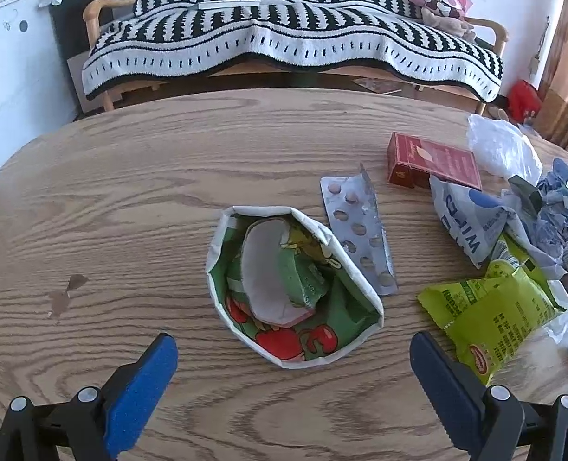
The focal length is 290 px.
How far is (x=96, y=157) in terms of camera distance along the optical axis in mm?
259

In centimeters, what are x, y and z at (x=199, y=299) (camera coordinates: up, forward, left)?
(-4.2, 16.5, 5.2)

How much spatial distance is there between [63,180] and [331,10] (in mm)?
1026

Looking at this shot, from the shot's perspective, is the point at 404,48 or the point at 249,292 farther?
the point at 404,48

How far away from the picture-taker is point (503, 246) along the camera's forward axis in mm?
139

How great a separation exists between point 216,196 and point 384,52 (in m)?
0.901

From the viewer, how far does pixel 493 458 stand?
0.034 meters

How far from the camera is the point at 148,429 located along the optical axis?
11.3 cm

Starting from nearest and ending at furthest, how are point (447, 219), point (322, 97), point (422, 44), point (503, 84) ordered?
point (447, 219) < point (322, 97) < point (422, 44) < point (503, 84)

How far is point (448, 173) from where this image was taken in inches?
8.57

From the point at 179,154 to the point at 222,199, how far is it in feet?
0.266

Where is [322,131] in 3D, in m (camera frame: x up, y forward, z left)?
(0.104, 0.284, -0.039)

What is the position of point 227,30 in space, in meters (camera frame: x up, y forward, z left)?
(0.628, 0.718, 0.178)

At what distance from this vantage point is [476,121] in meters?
0.198

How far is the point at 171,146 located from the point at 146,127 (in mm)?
63

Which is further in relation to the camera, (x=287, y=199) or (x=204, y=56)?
(x=204, y=56)

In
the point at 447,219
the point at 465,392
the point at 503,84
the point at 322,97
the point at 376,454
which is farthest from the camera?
the point at 503,84

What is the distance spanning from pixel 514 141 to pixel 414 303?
16.9cm

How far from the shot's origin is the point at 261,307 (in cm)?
13.3

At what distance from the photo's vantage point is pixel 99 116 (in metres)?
0.320

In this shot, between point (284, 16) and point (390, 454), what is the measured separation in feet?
3.363

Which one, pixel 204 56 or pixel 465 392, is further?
pixel 204 56

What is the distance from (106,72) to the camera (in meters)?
0.726
